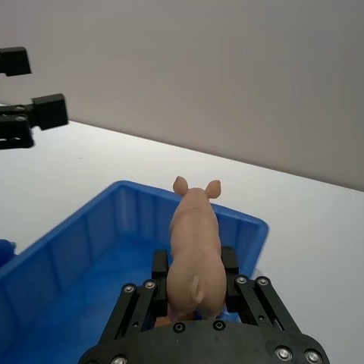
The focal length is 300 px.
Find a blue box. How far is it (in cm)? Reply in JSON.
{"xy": [58, 251], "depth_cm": 27.5}
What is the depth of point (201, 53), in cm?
51.5
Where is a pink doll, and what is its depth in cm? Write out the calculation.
Position in the image: (193, 228)
Edge pixels: (171, 248), (221, 248)
Span in pixels = 221 − 171 = 50 px
Actual span ≈ 2.6 cm
Depth = focal length × actual span ÷ span in pixels = 300 × 2.6 ÷ 50 = 15.6 cm
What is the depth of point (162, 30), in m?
0.528
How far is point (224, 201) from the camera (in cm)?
45.2
